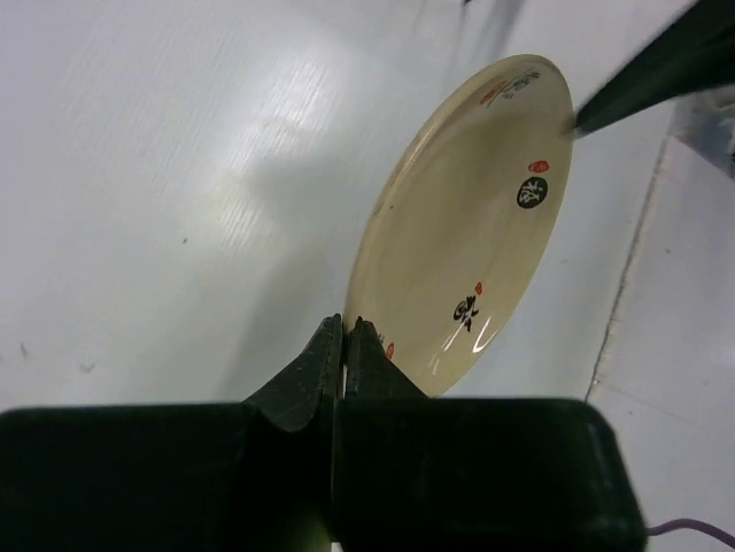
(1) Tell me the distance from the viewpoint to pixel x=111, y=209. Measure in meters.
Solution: About 0.316 m
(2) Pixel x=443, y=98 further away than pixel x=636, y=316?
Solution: No
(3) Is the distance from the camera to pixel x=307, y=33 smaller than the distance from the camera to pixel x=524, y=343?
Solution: Yes
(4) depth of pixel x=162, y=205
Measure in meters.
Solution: About 0.327 m
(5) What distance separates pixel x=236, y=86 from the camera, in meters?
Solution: About 0.345 m
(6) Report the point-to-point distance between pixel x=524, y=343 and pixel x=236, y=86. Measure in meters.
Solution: About 0.336 m
